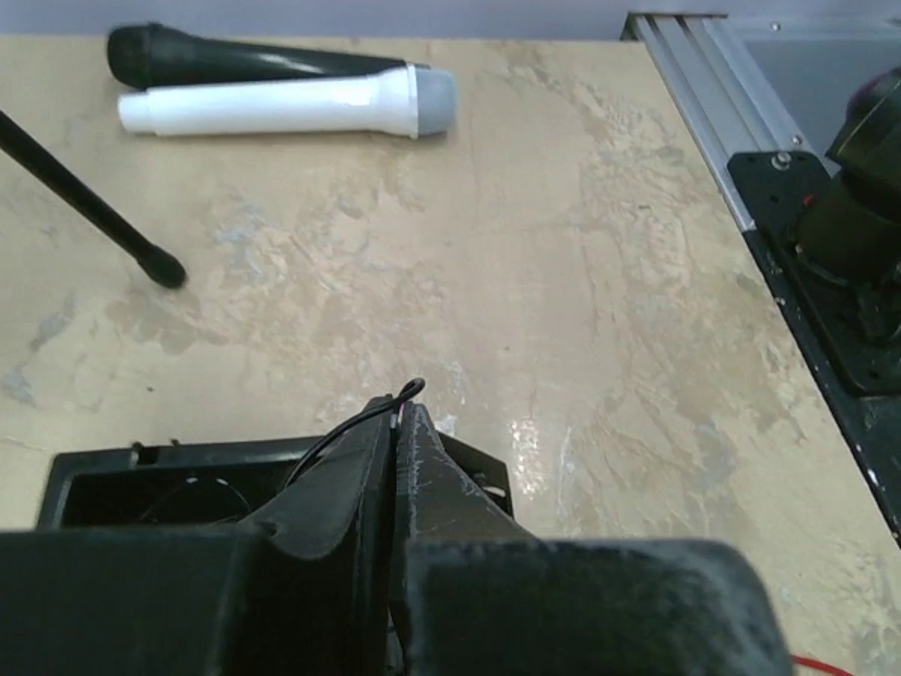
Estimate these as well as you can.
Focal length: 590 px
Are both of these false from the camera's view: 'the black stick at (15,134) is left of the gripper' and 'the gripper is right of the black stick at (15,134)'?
no
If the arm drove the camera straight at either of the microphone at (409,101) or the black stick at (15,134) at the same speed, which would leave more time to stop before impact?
the microphone
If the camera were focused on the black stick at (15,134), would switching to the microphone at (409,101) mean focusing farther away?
yes
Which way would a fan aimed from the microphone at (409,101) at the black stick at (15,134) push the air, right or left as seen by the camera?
left
